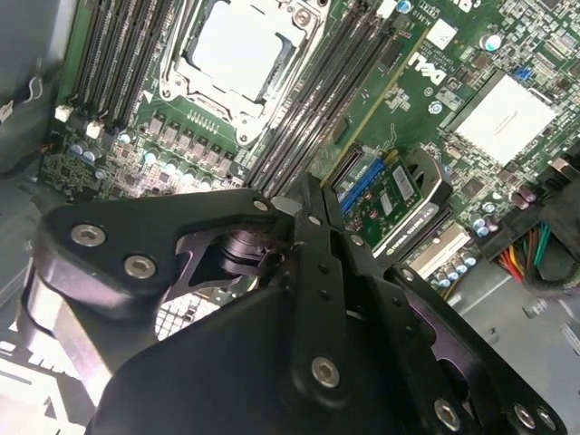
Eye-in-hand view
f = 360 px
Prompt: Which one's further back, point [493, 164] or the black card @ [399, 194]? Answer in a sentence.
Response: That would be point [493, 164].

Prompt: Which one's further back, point [128, 240] or point [575, 131]? Answer in a sentence.
Response: That would be point [575, 131].

Prompt: How far into the scene is the socket @ [240, 50], counting from the camera? Answer in a sentence.
Response: The socket @ [240, 50] sits about 205 mm away.

Prompt: Which object lies further away from the lens, point [196, 177] or point [197, 31]? Answer in a sentence.
Response: Point [196, 177], it's more distant.

Prompt: how far away is point [532, 54] from the camera in this shot
Tell me briefly.
Response: Somewhere near 204 mm.

Prompt: depth of point [429, 202]
Tell me briefly.
Response: Roughly 182 mm from the viewpoint.

